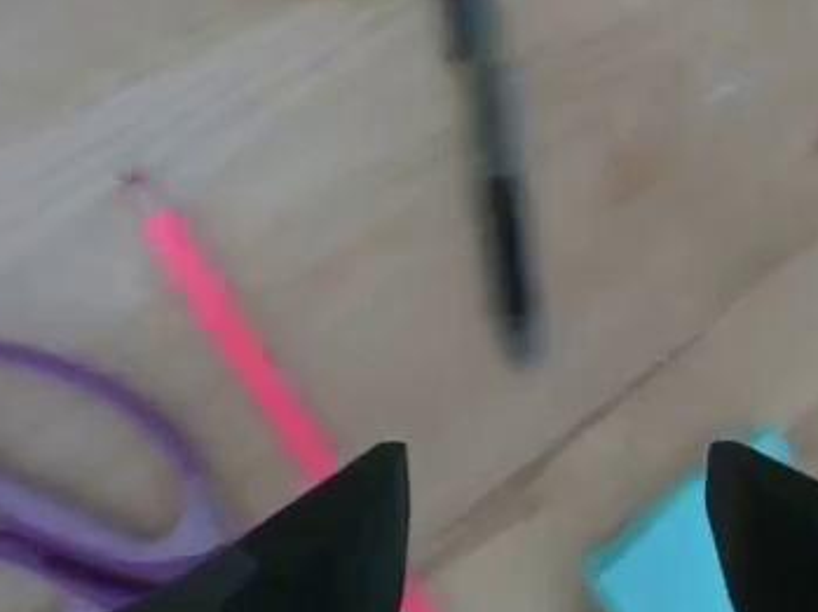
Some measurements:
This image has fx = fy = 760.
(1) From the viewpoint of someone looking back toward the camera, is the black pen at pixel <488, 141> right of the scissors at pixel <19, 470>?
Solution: no
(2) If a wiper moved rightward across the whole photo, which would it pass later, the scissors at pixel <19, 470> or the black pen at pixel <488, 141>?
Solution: the black pen
